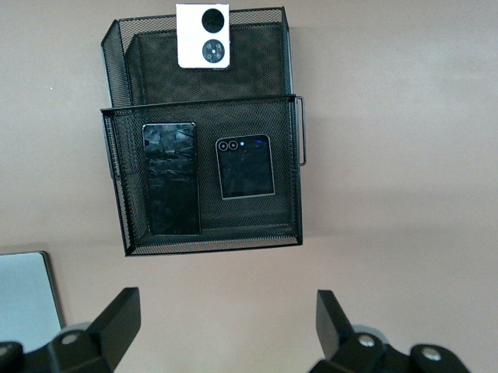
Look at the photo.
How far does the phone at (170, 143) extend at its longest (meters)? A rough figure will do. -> 0.16
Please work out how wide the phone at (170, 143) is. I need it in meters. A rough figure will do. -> 0.07
